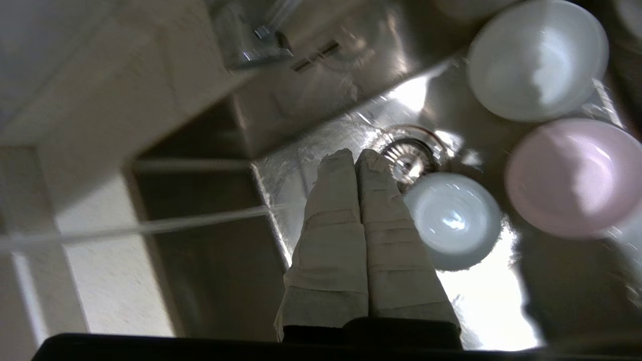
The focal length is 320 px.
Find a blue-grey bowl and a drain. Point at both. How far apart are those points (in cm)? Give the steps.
Blue-grey bowl: at (451, 217), depth ≈ 43.5 cm
Drain: at (412, 152), depth ≈ 45.4 cm
Offset in the image plane ≈ 10.2 cm
Depth offset = 45.4 - 43.5 = 1.9 cm
Distance = sqrt(offset in the image plane^2 + depth offset^2) = sqrt(10.2^2 + 1.9^2) = 10.4 cm
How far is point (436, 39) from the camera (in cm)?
38.0
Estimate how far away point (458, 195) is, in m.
0.424
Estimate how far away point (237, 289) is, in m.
0.437
